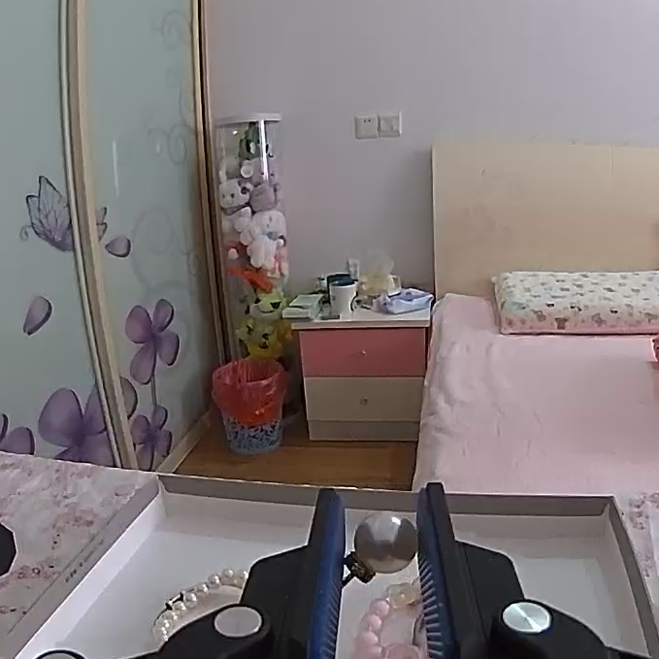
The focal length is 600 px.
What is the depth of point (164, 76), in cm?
184.8
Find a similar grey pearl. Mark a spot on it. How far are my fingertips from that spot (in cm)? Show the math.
Where the fingertips would meet: pixel (385, 519), depth: about 12.9 cm
Similar grey pearl: pixel (387, 543), depth: about 11.8 cm
Forward = object depth - fingertip depth = 11.8 - 12.9 = -1.1 cm
Right of the fingertips: about 0.0 cm
Down from the fingertips: about 0.2 cm
Total distance = sqrt(forward^2 + right^2 + down^2) = sqrt((-1.1)^2 + 0.0^2 + 0.2^2) = 1.1 cm
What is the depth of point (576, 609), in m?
0.309
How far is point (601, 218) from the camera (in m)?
2.048
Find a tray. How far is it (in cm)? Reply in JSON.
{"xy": [537, 558], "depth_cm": 35.9}
